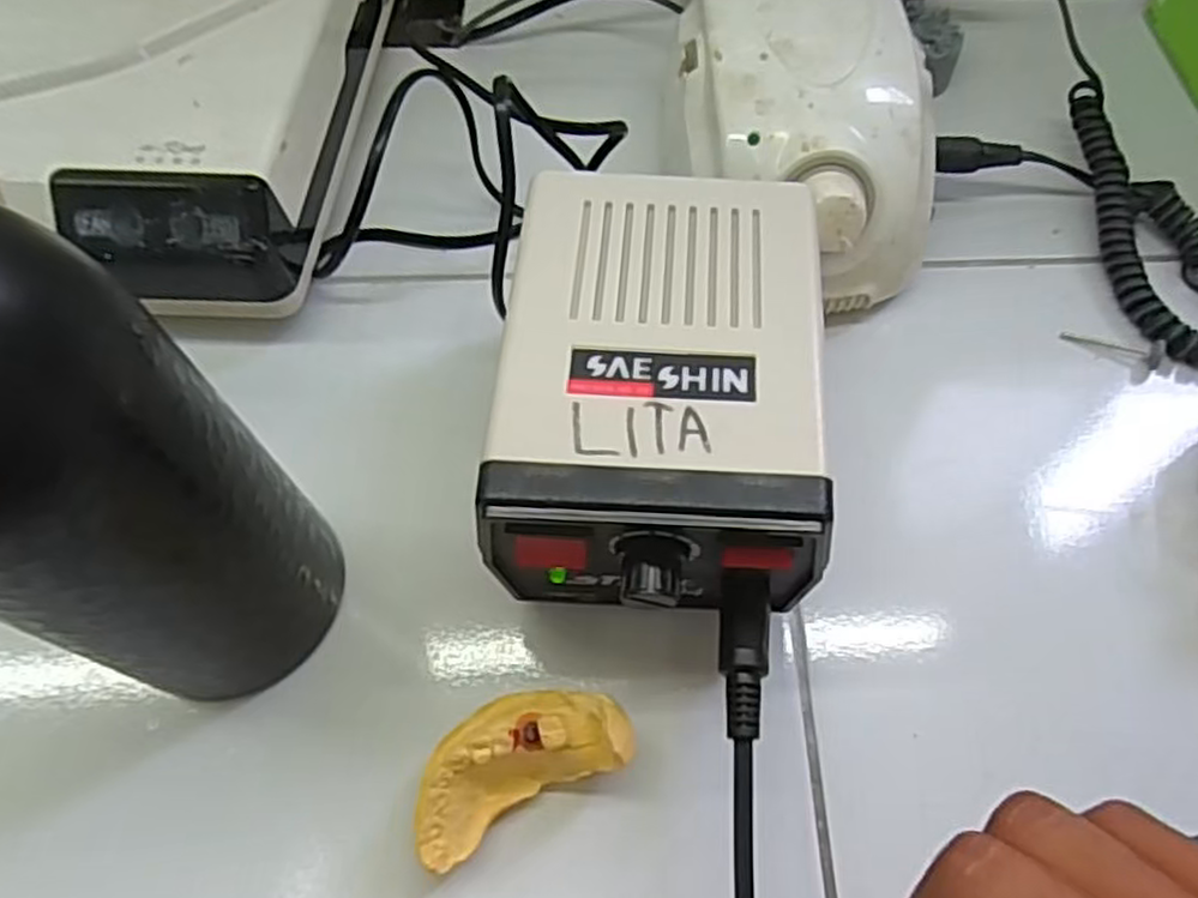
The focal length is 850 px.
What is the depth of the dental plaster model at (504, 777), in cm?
25.7
